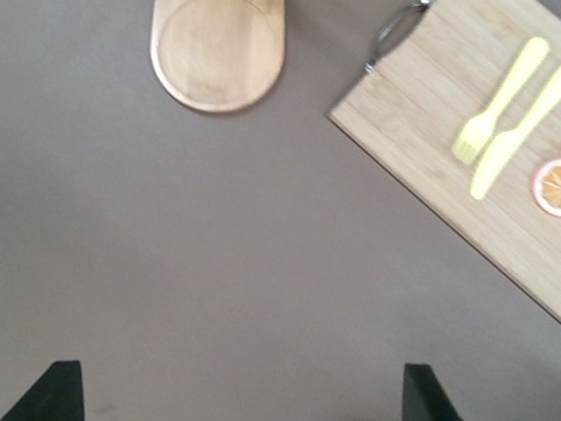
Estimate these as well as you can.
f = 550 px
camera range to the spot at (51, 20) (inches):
22.2
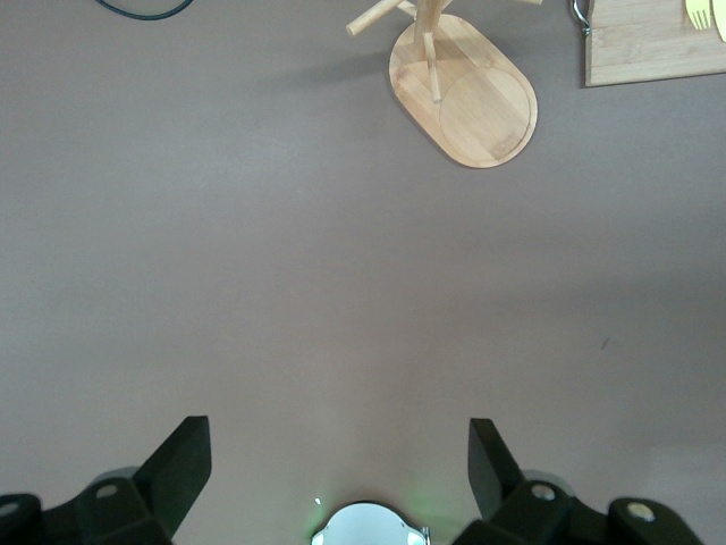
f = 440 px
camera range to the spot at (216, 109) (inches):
24.2
